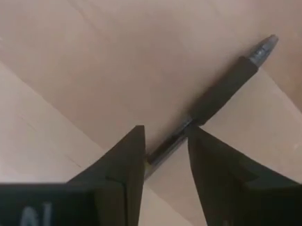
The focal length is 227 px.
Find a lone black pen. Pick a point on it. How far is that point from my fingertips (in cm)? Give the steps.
Where the fingertips would meet: at (170, 139), depth ≈ 10.9 cm
Lone black pen: at (215, 102), depth ≈ 11.7 cm
Forward = object depth − fingertip depth = 11.7 − 10.9 = 0.8 cm
Right of the fingertips ≈ 2.4 cm
Down from the fingertips ≈ -1.8 cm
Total distance = √(forward² + right² + down²) = √(0.8² + 2.4² + (-1.8)²) = 3.1 cm
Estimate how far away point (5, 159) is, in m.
0.130
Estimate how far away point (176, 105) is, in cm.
12.0
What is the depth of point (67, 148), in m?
0.128
